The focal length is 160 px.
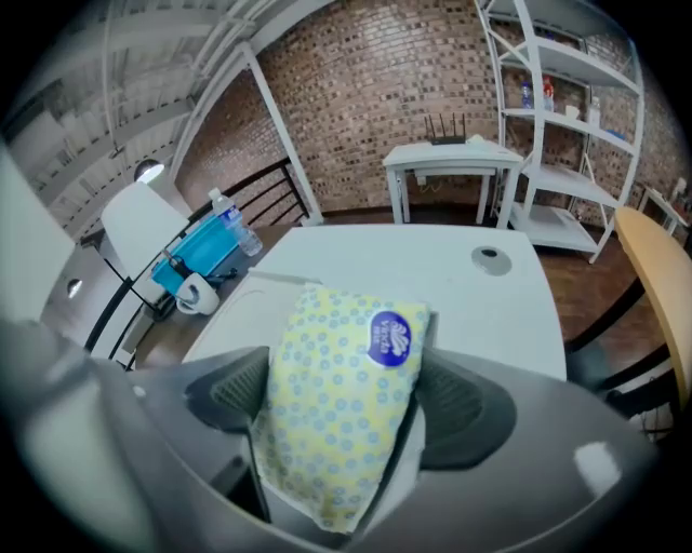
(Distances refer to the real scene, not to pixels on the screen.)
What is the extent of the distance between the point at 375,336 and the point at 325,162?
2.263 meters

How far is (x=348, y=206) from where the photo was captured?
86.55 inches

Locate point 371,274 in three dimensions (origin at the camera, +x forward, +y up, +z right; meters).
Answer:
(0.273, -0.003, 0.041)

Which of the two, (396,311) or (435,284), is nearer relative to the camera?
(396,311)

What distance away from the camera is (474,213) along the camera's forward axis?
4.814ft

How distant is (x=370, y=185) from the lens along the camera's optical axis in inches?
72.98

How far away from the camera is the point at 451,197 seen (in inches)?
59.92

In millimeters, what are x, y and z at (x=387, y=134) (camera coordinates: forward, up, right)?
(1347, 1419, 416)

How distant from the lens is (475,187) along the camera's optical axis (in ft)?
4.359

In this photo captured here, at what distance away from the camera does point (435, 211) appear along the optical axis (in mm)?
1688

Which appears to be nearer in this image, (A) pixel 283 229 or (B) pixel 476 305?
(B) pixel 476 305

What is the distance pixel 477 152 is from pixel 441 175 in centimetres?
83.1

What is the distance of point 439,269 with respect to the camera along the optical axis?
0.775 ft

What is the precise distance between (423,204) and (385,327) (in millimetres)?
2038

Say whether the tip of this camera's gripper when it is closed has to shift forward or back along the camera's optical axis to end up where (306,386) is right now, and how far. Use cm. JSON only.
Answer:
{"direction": "back", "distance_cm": 4.4}

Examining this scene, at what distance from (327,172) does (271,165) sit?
701 mm

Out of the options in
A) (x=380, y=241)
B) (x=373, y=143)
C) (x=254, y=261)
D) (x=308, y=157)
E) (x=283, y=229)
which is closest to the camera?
(x=380, y=241)

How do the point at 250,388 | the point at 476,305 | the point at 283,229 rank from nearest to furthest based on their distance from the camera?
the point at 250,388 < the point at 476,305 < the point at 283,229

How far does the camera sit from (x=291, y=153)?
5.770 ft

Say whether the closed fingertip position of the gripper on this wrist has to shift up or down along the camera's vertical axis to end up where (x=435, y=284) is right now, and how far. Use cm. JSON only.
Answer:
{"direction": "up", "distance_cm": 3.6}

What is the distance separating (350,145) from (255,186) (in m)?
1.574

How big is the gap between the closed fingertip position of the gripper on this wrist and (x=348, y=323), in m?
0.041

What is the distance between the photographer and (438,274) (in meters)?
0.231

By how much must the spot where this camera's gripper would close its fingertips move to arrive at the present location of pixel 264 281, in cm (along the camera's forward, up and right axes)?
(12.3, 4.1, -11.7)

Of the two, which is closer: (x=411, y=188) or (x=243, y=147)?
(x=411, y=188)

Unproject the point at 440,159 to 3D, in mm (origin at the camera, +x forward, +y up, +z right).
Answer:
(768, 670, 551)

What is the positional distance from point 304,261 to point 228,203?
30.4 cm
